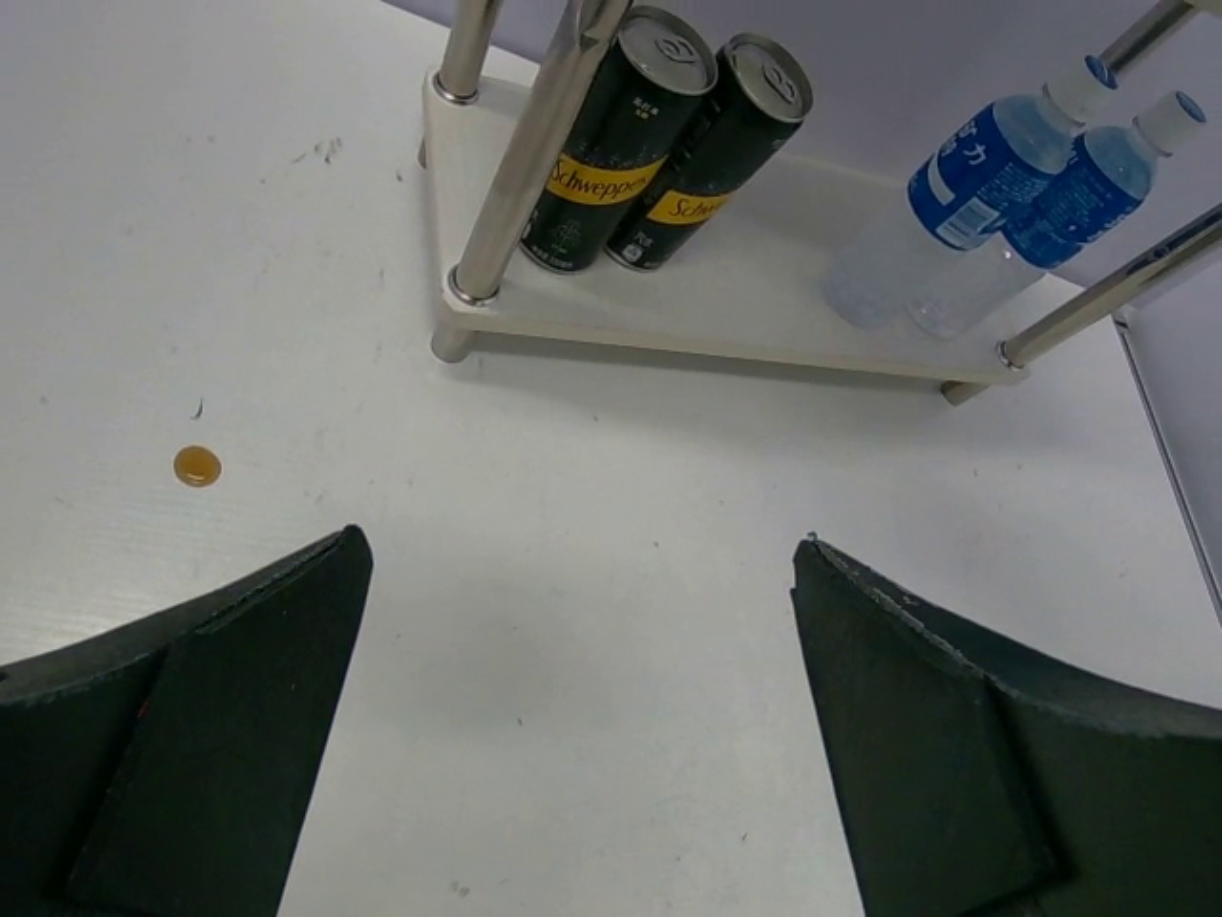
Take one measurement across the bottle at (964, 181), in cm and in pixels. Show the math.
True size ≈ 5.8 cm
Endpoints: (936, 154), (1003, 220)
Size in the image = √((1003 - 936)² + (220 - 154)²) = 94 px
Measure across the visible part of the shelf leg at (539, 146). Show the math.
True size ≈ 2.2 cm
Endpoints: (512, 134), (557, 155)
Size in the image = √((557 - 512)² + (155 - 134)²) = 50 px
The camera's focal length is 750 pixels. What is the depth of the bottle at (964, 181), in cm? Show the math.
Depth = focal length · true size / size in the image = 750 · 5.8 / 94 = 46.3 cm
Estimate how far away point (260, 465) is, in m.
0.404
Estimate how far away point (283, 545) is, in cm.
39.2
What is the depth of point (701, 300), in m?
0.501
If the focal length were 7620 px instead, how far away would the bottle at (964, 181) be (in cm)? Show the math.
Depth = focal length · true size / size in the image = 7620 · 5.8 / 94 = 470.2 cm
